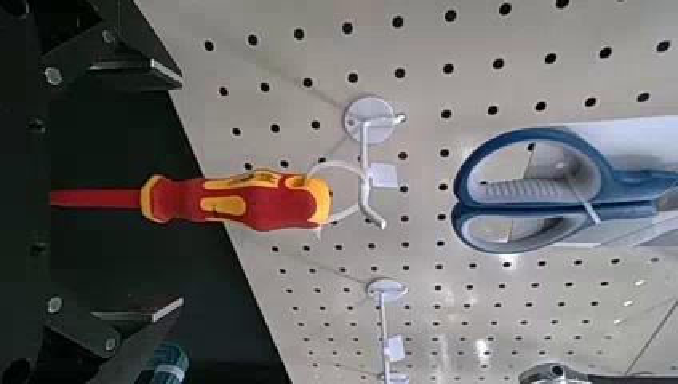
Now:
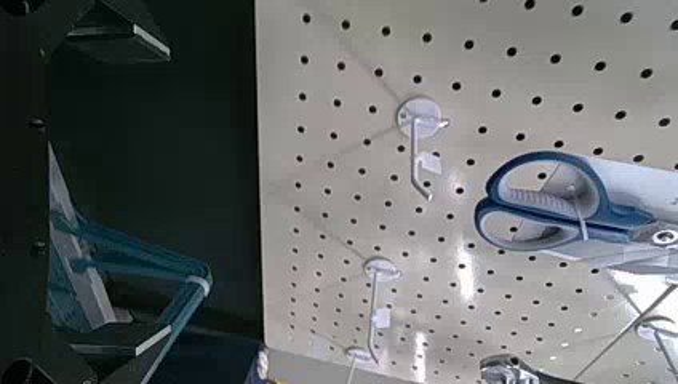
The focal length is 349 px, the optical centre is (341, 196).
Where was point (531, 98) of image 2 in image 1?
[491, 62]
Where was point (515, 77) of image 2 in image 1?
[465, 44]
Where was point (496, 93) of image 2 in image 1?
[448, 68]
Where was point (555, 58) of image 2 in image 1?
[505, 8]
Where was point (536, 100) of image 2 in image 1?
[497, 63]
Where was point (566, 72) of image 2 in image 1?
[523, 22]
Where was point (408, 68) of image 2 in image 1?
[339, 68]
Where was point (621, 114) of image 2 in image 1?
[605, 51]
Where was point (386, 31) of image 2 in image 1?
[299, 34]
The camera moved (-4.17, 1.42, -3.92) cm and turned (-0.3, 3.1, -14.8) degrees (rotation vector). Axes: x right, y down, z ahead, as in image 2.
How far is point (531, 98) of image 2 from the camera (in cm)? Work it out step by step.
Same point in image 1: (491, 62)
Lens distortion: small
Corrected for the turn = (491, 62) rotated by (0.3, -3.1, 14.8) degrees = (498, 103)
Disparity in x = 498 - 531 = -33 px
Pixels from centre = 498 - 341 = 157 px
Depth = (focal length × move right - pixels from centre × move ahead) / disparity = (349 × (-4.17) - 157 × (-3.92)) / (-33) = (-1455.33 - (-615.44)) / (-33) = -839.89 / (-33) = 25.5 cm
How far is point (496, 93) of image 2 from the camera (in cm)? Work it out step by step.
Same point in image 1: (448, 68)
Lens distortion: small
Corrected for the turn = (448, 68) rotated by (0.3, -3.1, 14.8) degrees = (457, 97)
Disparity in x = 457 - 496 = -39 px
Pixels from centre = 457 - 341 = 116 px
Depth = (focal length × move right - pixels from centre × move ahead) / disparity = (349 × (-4.17) - 116 × (-3.92)) / (-39) = (-1455.33 - (-454.72)) / (-39) = -1000.61 / (-39) = 25.7 cm
